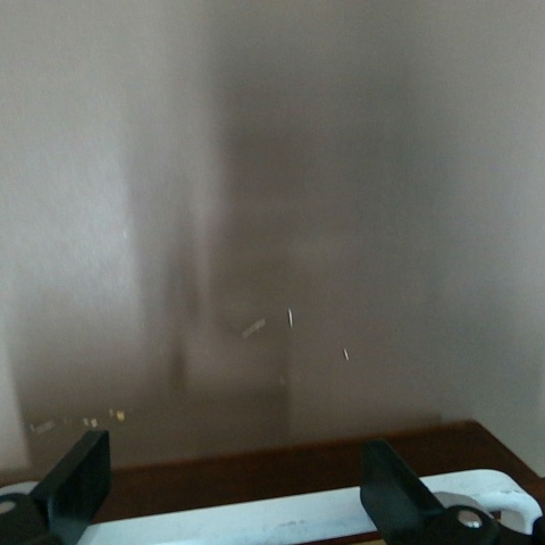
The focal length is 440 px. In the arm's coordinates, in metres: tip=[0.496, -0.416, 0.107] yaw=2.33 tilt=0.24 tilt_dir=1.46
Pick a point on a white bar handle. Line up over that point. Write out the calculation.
White bar handle: pixel (276, 518)
Where the gripper would land: (222, 330)
Gap right in the image ≈ 0.008 m
Gap up in the image ≈ -0.008 m
Image right, in the arm's axes = (cos(yaw), sin(yaw)) = (cos(2.33), sin(2.33)) = (-0.688, 0.725)
Image up, in the arm's axes = (-sin(yaw), cos(yaw)) = (-0.725, -0.688)
Move = gap right × image right + gap up × image up = 0.008 × (-0.688, 0.725) + (-0.008) × (-0.725, -0.688) = (0.000, 0.011) m
Goal = tip + move = (0.496, -0.416) + (0.000, 0.011) = (0.496, -0.405) m
Distance to move = √(0.000² + 0.011²) = 0.011 m
Lined up before moving (within 0.02 m)? 0.011 < 0.02, so yes
